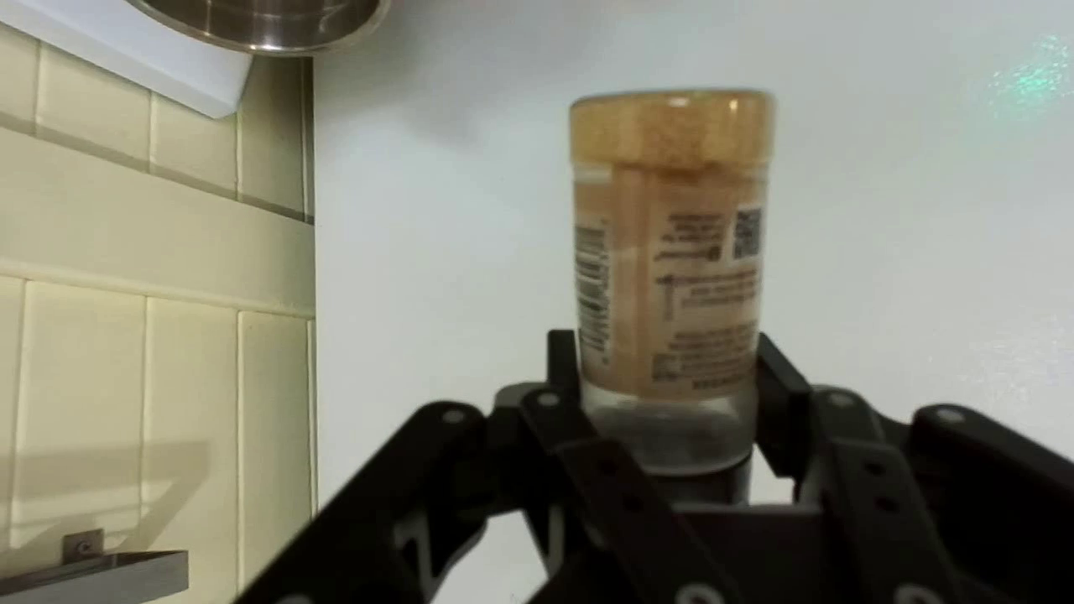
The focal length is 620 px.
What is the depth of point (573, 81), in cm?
49.3
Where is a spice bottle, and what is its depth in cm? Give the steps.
Pixel: (670, 268)
Edge pixels: (671, 91), (671, 476)
Size in pixels = 476 - 91 = 385 px
Real size ~ 8.0 cm
Distance from the camera = focal length * real size / size in pixels = 620 * 8.0 / 385 = 12.9 cm
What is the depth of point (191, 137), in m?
0.57
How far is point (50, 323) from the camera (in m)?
0.44
